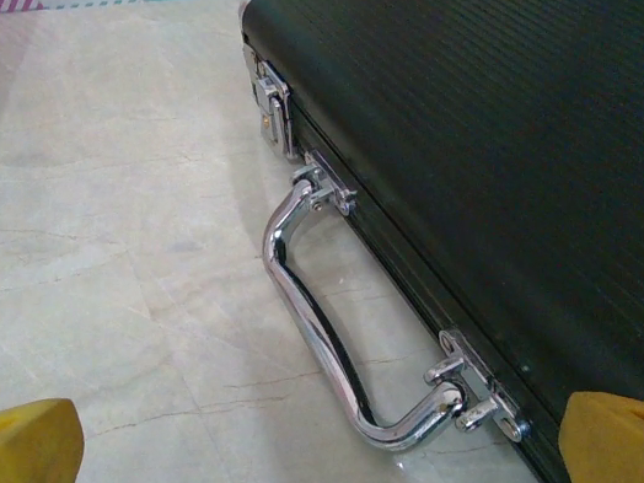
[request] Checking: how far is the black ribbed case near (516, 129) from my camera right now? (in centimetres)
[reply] Approximately 15.1 centimetres.
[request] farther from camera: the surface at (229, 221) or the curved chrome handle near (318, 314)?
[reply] The surface at (229, 221).
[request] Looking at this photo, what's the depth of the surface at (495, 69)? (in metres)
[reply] Approximately 0.170 metres.
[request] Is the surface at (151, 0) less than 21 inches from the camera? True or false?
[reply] True.
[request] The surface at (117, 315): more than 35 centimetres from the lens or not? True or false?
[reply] False.
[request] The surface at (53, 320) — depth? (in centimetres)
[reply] Approximately 19.2 centimetres.
